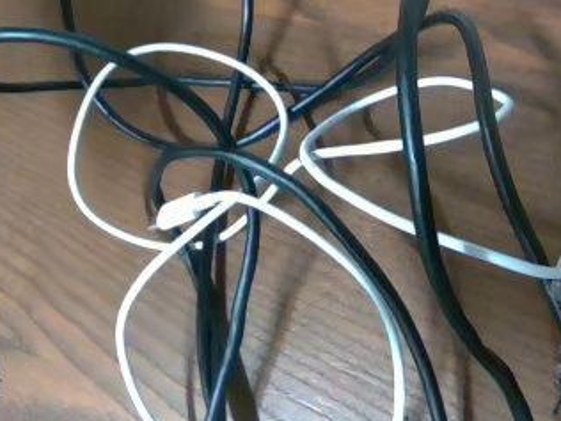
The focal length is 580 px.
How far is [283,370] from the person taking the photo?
0.208 meters

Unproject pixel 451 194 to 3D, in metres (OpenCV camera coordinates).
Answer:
(0.060, -0.006, 0.203)

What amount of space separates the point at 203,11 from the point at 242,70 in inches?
2.02

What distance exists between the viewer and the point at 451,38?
22.0 centimetres

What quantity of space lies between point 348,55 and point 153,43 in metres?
0.103

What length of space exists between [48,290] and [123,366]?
70 mm

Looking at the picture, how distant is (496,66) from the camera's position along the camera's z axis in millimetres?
210

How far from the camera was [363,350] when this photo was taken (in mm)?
199

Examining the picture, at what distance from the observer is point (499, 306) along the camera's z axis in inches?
7.37

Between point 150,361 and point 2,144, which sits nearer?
point 150,361

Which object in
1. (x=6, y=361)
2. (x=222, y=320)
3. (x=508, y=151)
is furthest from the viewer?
(x=6, y=361)

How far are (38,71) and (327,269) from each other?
202 millimetres

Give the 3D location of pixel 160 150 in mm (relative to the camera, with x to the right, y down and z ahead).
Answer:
(-54, -27, 257)

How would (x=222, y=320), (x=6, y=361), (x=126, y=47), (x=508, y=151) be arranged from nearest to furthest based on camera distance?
1. (x=508, y=151)
2. (x=222, y=320)
3. (x=6, y=361)
4. (x=126, y=47)

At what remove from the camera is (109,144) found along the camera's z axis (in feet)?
0.887

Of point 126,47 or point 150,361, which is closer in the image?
point 150,361

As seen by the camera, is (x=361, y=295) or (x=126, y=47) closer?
(x=361, y=295)

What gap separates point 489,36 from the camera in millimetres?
215

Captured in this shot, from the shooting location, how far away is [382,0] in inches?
9.32

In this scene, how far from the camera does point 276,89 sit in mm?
242

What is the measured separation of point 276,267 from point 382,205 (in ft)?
0.151

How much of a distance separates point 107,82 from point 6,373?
142 mm

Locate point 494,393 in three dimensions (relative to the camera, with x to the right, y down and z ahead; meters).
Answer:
(0.065, 0.055, 0.181)
